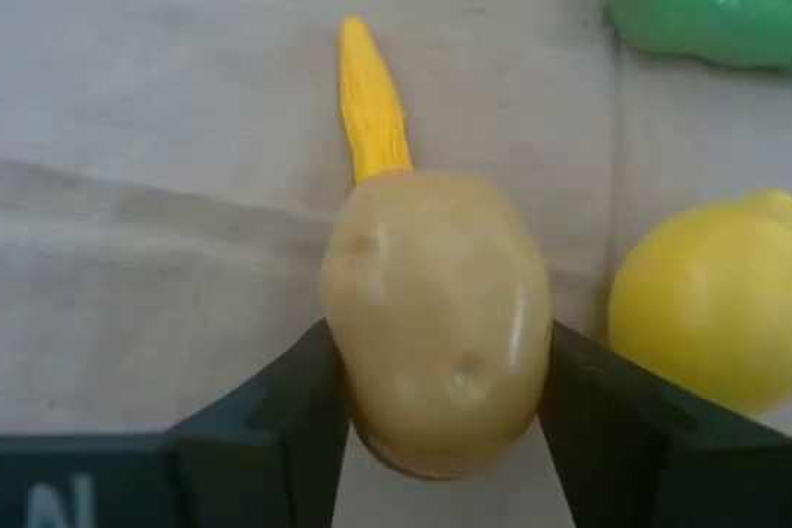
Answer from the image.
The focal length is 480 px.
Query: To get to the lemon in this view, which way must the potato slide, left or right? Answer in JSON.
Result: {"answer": "right"}
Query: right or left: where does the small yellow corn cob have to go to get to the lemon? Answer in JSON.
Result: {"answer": "right"}
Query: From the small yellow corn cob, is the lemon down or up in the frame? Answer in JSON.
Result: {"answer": "down"}
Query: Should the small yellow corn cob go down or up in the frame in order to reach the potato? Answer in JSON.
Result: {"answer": "down"}
